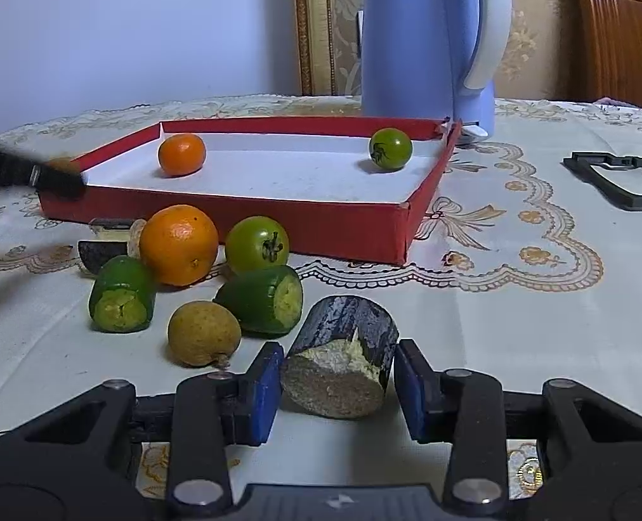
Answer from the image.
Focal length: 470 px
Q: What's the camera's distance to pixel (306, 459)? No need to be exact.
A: 15 cm or so.
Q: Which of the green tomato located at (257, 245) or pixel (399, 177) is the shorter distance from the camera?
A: Going with the green tomato located at (257, 245).
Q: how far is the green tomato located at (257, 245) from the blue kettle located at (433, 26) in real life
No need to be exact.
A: Around 31 cm.
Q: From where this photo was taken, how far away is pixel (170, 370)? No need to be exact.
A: Around 19 cm.
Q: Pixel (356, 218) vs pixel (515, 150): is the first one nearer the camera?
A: Yes
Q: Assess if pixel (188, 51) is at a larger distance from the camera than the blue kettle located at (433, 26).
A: Yes
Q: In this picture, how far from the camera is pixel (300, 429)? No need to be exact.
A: The depth is 16 cm.
